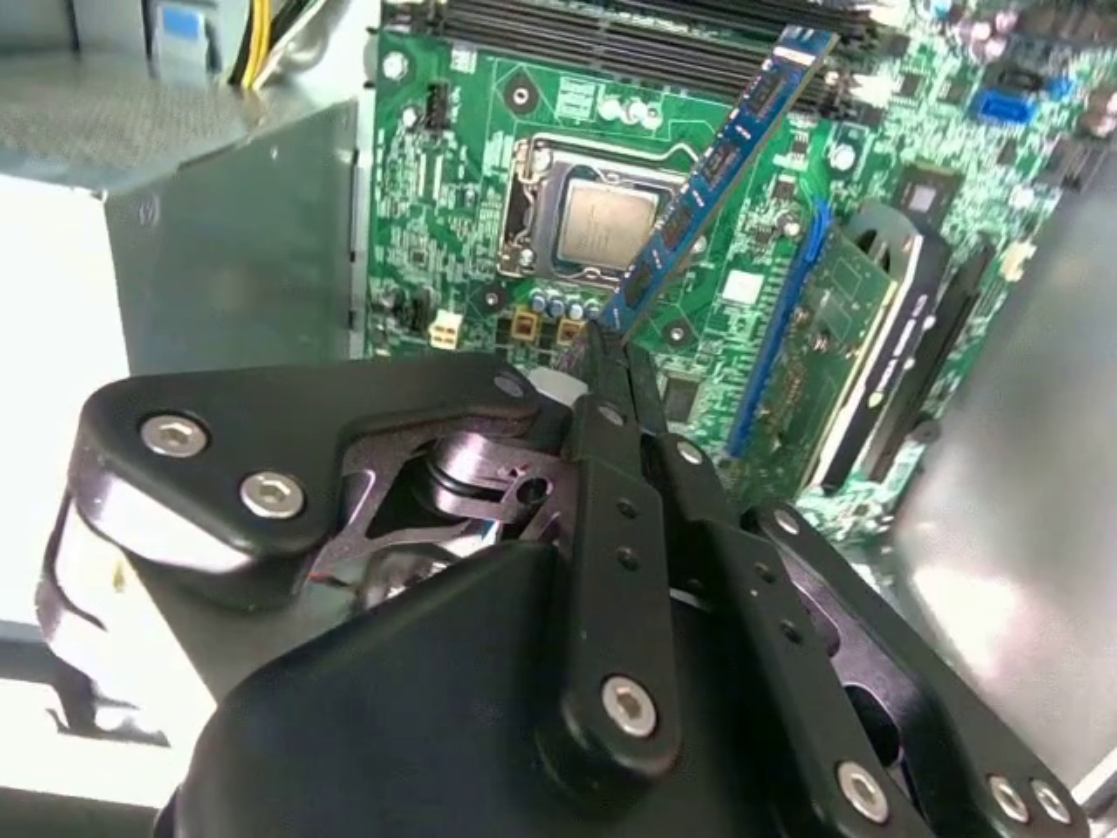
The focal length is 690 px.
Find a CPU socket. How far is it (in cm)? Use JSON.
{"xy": [583, 205], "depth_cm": 24.8}
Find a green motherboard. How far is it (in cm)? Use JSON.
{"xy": [526, 173], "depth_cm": 24.5}
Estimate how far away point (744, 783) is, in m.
0.072
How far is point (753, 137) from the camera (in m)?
0.172
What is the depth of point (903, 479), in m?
0.306
